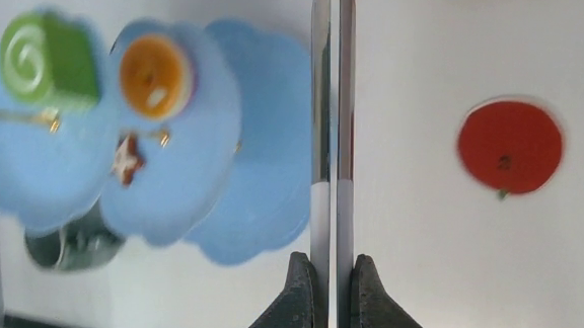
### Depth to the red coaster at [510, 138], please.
Approx. 36.5 cm

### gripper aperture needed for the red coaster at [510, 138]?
Approx. 8.3 cm

